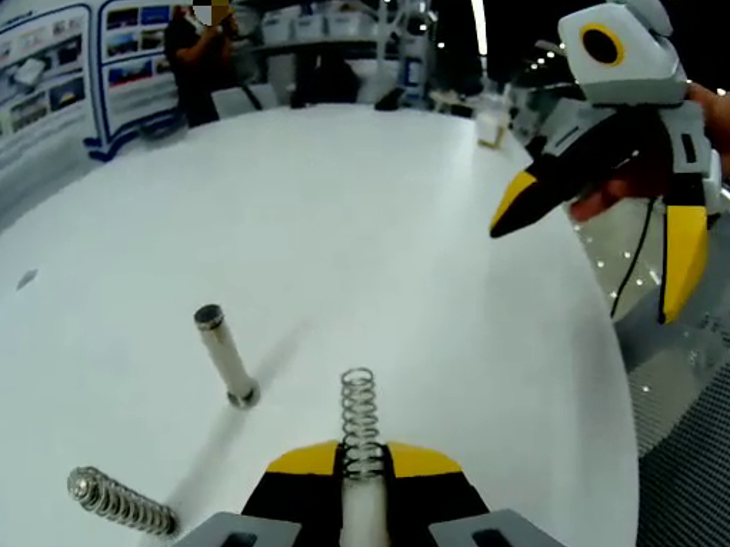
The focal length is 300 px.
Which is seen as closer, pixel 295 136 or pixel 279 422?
pixel 279 422

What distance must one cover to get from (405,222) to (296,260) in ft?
0.39

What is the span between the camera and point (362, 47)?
75.57 inches

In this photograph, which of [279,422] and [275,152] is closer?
[279,422]

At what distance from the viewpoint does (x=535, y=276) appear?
23.6 cm

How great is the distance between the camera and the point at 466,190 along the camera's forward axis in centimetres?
39.0

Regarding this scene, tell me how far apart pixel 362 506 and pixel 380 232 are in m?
0.22

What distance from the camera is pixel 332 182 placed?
0.38 m

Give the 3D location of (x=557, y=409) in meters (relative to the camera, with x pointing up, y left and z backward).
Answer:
(-0.073, -0.110, -0.133)

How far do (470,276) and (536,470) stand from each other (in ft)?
0.50

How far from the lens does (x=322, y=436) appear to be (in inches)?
4.79

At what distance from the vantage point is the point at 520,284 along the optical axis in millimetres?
224

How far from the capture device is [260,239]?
25.5cm

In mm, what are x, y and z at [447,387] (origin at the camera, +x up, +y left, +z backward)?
(-59, -44, -147)

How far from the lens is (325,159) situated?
1.542ft

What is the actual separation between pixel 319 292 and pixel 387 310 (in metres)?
0.05

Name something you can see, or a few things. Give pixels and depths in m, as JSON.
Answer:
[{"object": "bare metal pin", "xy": [226, 356], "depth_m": 0.109}, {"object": "spring", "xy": [359, 404], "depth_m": 0.132}]

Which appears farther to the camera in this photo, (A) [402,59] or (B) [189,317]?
(A) [402,59]
